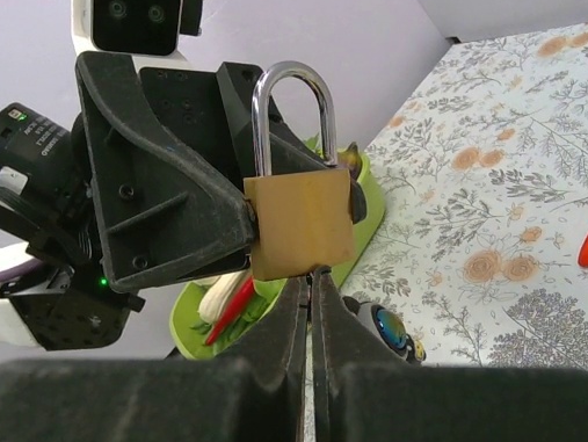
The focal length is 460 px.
Please give distance of the spot at column 386, row 244 from the spot at column 542, row 188. I need it in m. Leave out the unit.
Answer:
0.197
does the spot at column 294, row 143 exceed 0.09m in distance from the camera
Answer:
yes
How do the spot at column 158, row 69 and the spot at column 298, row 175 compare, which is closer to the camera?
Answer:
spot at column 298, row 175
